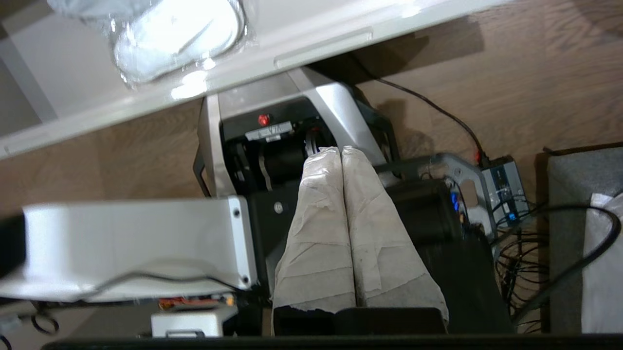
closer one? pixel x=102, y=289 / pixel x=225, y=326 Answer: Pixel x=102, y=289
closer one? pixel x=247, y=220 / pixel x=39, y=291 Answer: Pixel x=39, y=291
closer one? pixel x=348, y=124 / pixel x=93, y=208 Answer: Pixel x=93, y=208
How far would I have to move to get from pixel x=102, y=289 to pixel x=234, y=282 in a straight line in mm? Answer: 166 mm
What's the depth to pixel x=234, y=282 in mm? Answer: 412 mm
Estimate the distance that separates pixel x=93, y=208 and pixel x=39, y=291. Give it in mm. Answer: 74 mm
